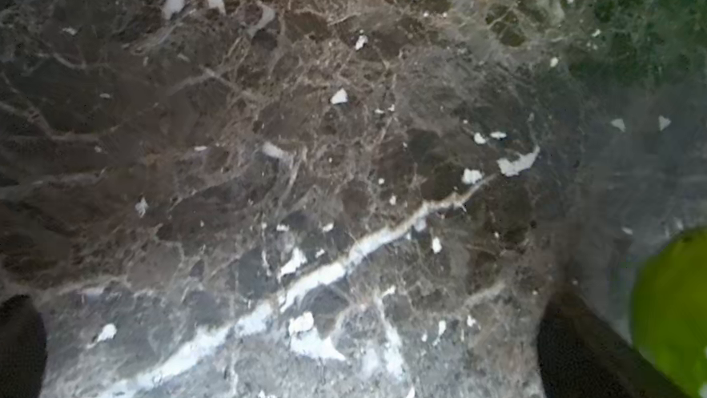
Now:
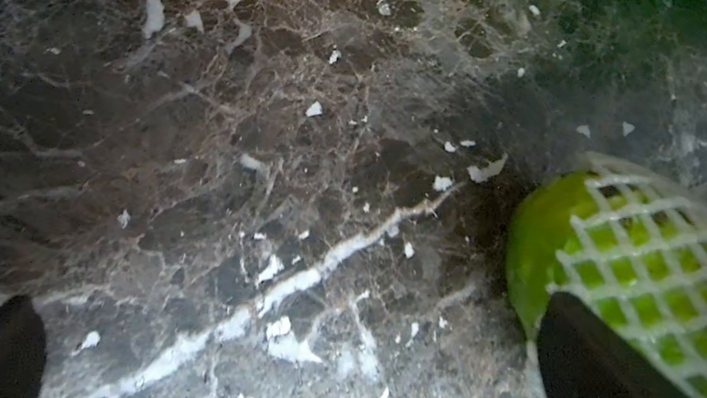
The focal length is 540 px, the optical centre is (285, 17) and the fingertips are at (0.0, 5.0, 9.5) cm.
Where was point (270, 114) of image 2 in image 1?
[294, 101]
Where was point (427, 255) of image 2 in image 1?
[456, 250]
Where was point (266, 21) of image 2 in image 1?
[290, 3]
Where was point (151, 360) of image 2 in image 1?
[169, 355]
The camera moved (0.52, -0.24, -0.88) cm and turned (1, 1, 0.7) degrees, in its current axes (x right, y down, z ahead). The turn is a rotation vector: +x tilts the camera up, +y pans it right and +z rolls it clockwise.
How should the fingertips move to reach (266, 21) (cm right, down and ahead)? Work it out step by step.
In image 1: (290, 3)
Lens distortion: small
With the camera's turn undone = (290, 3) rotated by (-1, -1, -0.7) degrees = (280, 12)
Parallax in x = 280 - 266 = 14 px
Pixels from centre = 280 - 285 = -5 px
Depth = (focal length * move right - pixels from centre * move ahead) / parallax = (540 * 0.52 - (-5) * (-0.88)) / 14 = (280.8 - 4.4) / 14 = 276.4 / 14 = 19.7 cm
Right of the camera = (x - centre x) * depth / focal length = (266 - 285) * 19.7 / 540 = -0.7 cm
Down from the camera = (y - centre y) * depth / focal length = (21 - 17) * 19.7 / 540 = 0.1 cm
Offset = (right, down, depth) - fingertips = (-0.7, 0.1, 19.7) - (0.0, 5.0, 9.5) = (-0.7, -4.9, 10.2) cm
Would the fingertips close on that exact spot? no
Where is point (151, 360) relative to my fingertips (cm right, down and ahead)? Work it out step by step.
In image 1: (169, 355)
Lens distortion: small, but non-square pixels can throw off triangulation
Depth ≈ 15.8 cm
Right of the camera ≈ -3.9 cm
Down from the camera ≈ 9.4 cm
Offset = (right, down, depth) - fingertips = (-3.9, 9.4, 15.8) - (0.0, 5.0, 9.5) = (-3.9, 4.4, 6.3) cm
Would the fingertips close on that exact spot? no
